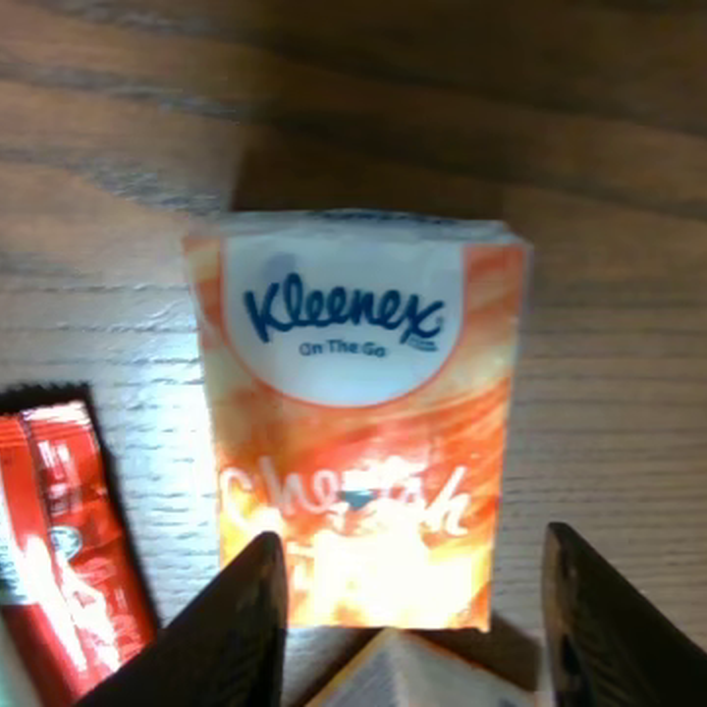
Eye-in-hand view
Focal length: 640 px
1. If you stood opposite the camera facing the lens, which side is the red snack bar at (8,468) on, right or left?
Right
2. If someone at the camera is told to take the leftmost of the two, which do they pick, the orange-and-white tissue pack or the red snack bar?
The red snack bar
